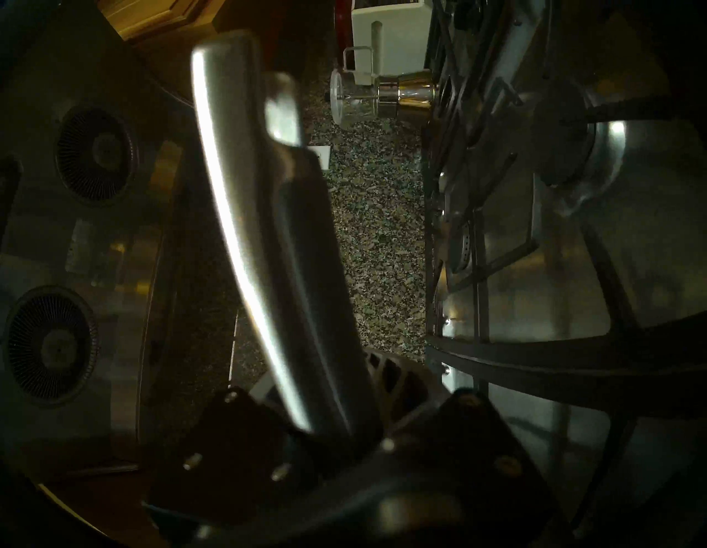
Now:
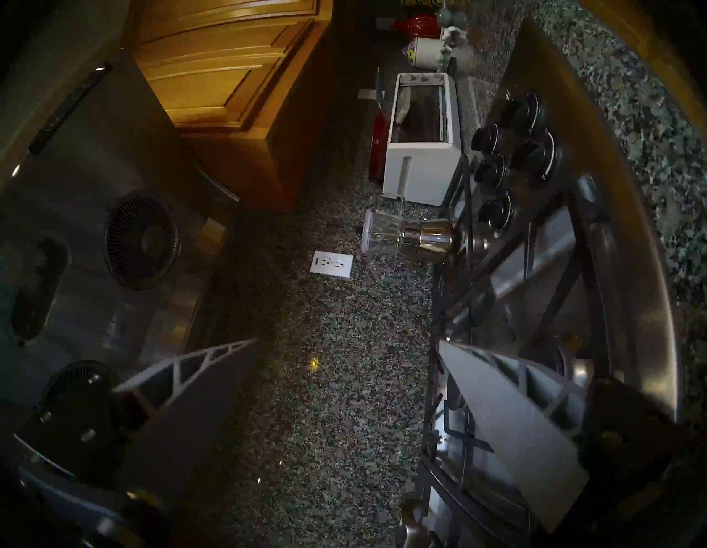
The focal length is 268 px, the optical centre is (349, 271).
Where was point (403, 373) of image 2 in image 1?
[398, 261]
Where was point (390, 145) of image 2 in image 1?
[355, 11]
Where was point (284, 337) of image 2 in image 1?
hidden
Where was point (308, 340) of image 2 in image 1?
hidden
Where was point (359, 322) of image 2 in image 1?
[344, 215]
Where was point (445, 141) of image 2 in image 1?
[415, 2]
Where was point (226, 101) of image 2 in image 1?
[171, 5]
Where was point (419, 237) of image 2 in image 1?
[397, 92]
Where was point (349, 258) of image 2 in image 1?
[326, 149]
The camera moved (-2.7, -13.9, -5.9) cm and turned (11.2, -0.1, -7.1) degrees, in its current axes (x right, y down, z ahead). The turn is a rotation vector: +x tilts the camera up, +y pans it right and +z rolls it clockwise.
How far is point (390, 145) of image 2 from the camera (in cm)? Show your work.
In image 1: (355, 11)
Lens distortion: too large to triangulate
Depth by eye ≈ 65.2 cm
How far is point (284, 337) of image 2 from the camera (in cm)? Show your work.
In image 1: hidden, so can't triangulate
Depth by eye ≈ 67.2 cm
